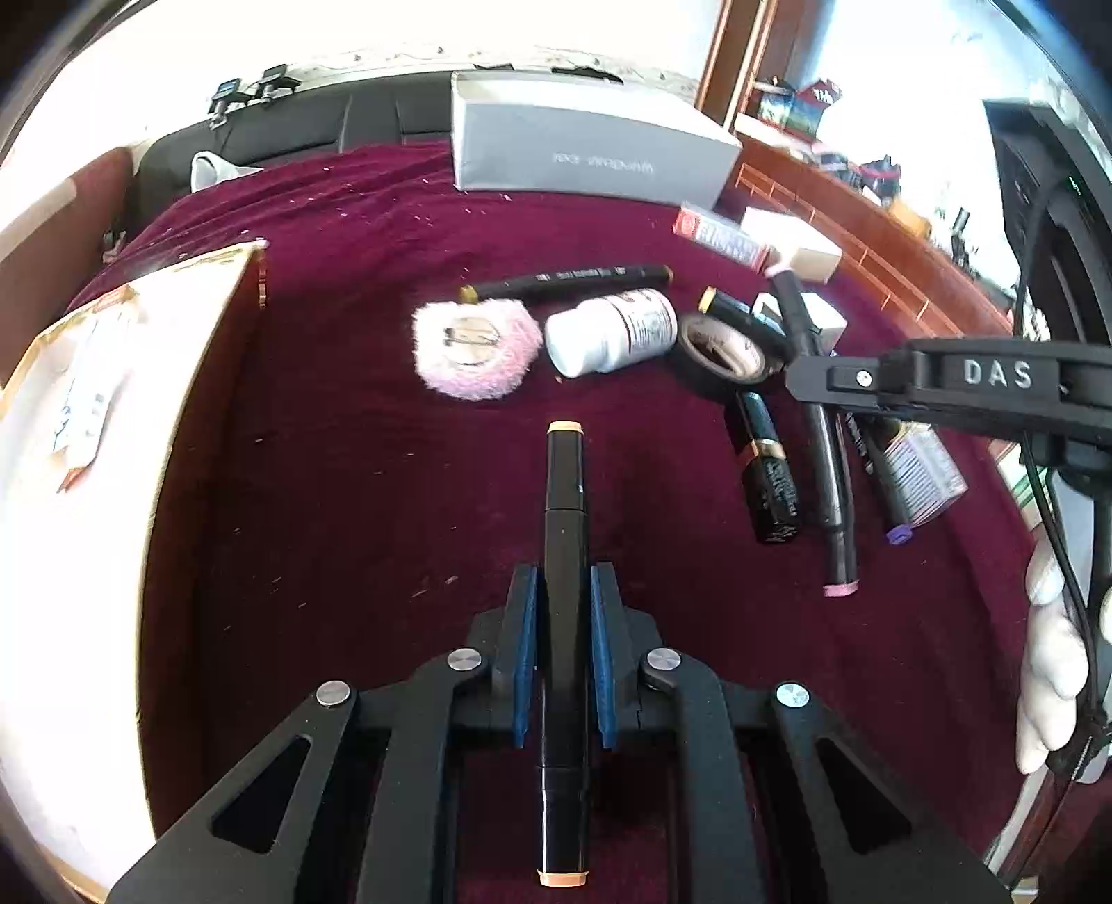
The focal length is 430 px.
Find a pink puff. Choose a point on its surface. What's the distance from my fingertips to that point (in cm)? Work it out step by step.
Where the fingertips would meet: pixel (556, 581), depth ≈ 13.1 cm
Pink puff: pixel (477, 348), depth ≈ 17.3 cm
Ahead = object depth − fingertip depth = 17.3 − 13.1 = 4.2 cm
Right of the fingertips ≈ -3.4 cm
Down from the fingertips ≈ -8.6 cm
Straight-line distance = √(ahead² + right² + down²) = √(4.2² + (-3.4)² + (-8.6)²) = 10.2 cm
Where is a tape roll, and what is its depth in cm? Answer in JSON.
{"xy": [727, 355], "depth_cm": 22.5}
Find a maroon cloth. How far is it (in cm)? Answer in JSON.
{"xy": [390, 487], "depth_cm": 15.2}
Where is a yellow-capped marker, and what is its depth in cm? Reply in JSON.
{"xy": [563, 282], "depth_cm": 23.1}
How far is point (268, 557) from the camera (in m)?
0.126
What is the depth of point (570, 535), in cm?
12.2
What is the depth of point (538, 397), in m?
0.191
